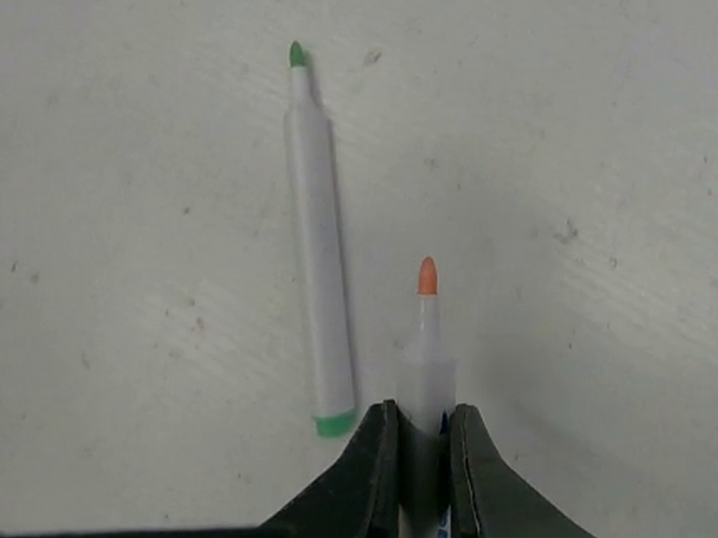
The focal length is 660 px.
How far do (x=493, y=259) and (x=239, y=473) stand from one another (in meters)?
0.101

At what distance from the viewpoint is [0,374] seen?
0.727 feet

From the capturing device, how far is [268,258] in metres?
0.200

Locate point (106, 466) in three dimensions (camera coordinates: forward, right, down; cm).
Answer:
(21.5, -7.9, 6.3)

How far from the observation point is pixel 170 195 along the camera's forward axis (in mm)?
207

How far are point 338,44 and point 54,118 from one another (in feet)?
0.298

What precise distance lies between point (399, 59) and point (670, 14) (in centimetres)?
7.5

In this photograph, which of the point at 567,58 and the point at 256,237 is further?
the point at 256,237

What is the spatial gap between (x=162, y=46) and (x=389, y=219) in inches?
3.35

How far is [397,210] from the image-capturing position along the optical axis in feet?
0.625

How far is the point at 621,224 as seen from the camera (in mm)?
178

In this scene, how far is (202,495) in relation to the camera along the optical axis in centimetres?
20.8

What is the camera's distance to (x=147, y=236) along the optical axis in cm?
20.9

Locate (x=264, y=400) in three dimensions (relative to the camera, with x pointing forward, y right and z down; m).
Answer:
(0.202, -0.028, 0.040)

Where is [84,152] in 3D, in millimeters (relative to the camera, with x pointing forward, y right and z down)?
(212, -83, -35)

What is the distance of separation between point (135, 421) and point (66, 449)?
2.6cm

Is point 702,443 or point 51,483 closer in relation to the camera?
point 702,443

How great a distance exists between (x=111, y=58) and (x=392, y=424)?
0.149 meters

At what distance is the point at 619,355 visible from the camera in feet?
0.587

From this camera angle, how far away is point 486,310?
7.34 inches

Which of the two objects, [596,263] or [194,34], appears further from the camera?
[194,34]
